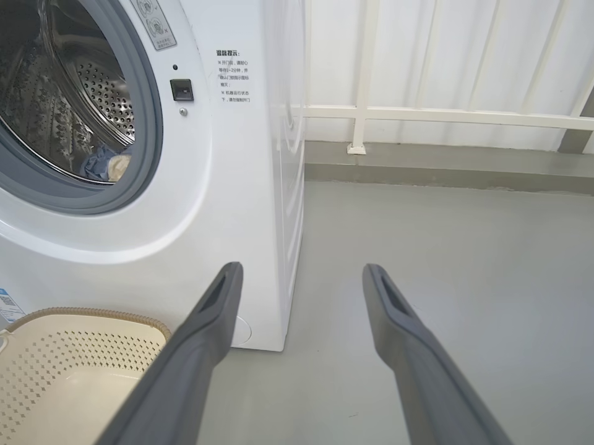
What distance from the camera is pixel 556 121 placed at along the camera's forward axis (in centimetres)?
101.9

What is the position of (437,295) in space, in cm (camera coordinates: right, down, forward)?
(30.4, 16.0, 66.5)

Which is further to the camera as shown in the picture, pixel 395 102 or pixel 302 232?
pixel 395 102

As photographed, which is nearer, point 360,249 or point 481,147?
point 360,249

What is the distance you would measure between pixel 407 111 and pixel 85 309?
104.7 centimetres

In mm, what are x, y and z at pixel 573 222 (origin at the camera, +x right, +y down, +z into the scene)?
(810, -1, 880)

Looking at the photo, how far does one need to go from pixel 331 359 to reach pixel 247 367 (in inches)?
5.98

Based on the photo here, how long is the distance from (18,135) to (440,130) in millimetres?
1220

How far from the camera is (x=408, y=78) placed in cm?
101.5

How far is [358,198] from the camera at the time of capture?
101.9cm

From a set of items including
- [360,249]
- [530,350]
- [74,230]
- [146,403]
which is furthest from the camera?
[360,249]

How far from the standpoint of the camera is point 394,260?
2.506ft

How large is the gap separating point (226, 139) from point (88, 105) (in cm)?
52.8

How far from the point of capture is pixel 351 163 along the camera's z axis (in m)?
1.069

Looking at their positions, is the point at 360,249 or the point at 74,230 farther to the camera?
the point at 360,249

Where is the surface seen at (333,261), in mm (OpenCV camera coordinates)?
(89, 98, 761)

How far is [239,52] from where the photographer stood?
275 mm

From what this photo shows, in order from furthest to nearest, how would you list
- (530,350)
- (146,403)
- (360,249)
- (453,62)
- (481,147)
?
(481,147)
(453,62)
(360,249)
(530,350)
(146,403)

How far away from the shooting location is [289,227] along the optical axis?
1.657 ft

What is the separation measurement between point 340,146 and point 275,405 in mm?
927

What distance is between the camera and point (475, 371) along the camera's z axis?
1.710ft

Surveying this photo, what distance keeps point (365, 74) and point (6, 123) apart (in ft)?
2.963

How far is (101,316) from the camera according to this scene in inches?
18.74
